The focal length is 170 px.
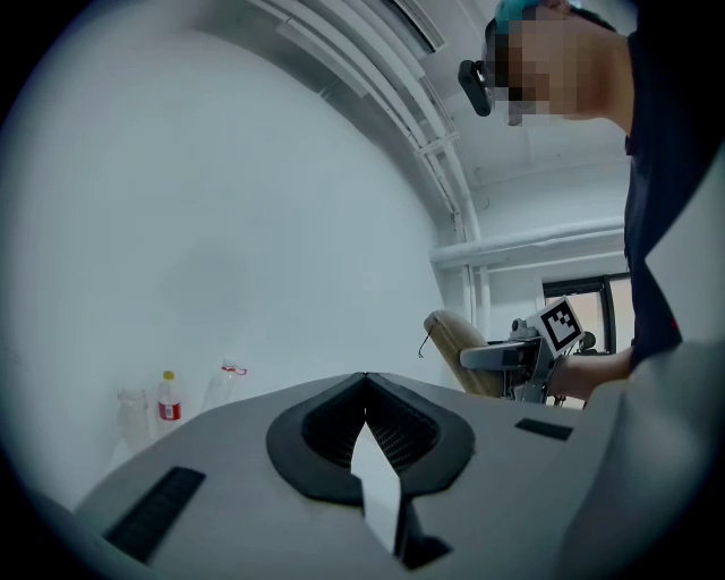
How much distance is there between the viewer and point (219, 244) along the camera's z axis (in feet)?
1.439

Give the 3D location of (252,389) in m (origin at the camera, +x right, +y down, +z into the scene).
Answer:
(-0.373, 0.337, 0.465)

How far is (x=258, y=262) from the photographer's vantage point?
0.539 m

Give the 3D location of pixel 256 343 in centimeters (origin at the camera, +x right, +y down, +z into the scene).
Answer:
(-35.8, 18.6, 50.6)

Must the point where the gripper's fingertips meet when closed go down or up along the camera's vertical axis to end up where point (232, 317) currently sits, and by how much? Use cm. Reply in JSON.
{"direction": "down", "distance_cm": 3.8}

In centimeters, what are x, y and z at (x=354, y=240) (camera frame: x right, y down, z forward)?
(-5.1, -26.7, 92.5)

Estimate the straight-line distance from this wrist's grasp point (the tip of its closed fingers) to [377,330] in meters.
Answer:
0.921

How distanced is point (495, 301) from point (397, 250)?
137.1 cm

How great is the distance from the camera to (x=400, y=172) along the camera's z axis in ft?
5.113

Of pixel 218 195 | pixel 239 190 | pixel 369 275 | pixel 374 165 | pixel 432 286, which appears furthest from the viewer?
pixel 432 286

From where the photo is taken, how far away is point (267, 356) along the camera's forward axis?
1.738 feet

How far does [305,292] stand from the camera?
0.673 meters

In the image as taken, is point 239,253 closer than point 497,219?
Yes

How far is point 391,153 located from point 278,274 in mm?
1707

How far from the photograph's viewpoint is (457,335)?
0.792 feet

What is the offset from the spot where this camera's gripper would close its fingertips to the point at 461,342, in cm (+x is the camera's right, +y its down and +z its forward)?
(14.3, 2.9, 12.5)

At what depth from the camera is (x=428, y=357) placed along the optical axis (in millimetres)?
1554

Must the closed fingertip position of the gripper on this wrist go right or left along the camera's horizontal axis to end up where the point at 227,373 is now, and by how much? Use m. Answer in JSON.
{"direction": "left", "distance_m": 0.424}

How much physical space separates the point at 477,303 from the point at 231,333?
2.069 m

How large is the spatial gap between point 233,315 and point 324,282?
0.390 m

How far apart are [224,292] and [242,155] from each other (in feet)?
1.766

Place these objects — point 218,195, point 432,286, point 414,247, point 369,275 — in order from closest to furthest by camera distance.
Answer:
point 218,195, point 369,275, point 414,247, point 432,286

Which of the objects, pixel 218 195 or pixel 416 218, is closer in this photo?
pixel 218 195

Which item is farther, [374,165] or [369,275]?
[374,165]

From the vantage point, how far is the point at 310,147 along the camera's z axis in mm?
744

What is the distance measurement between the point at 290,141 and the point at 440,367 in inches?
92.48

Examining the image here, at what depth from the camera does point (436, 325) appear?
0.854 ft
